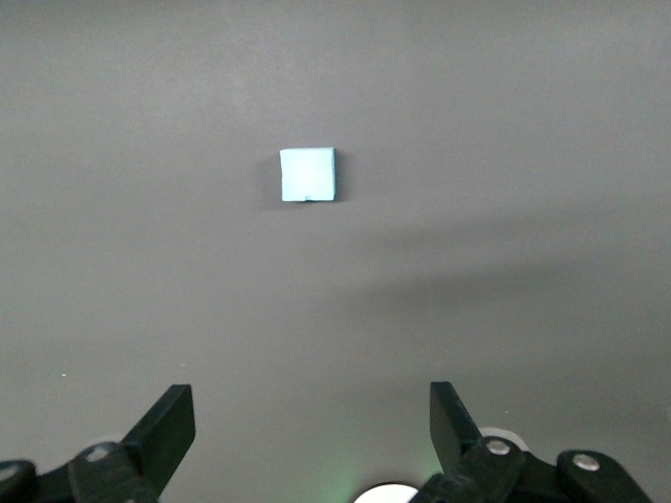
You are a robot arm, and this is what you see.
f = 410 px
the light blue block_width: 6 cm
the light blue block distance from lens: 48 cm
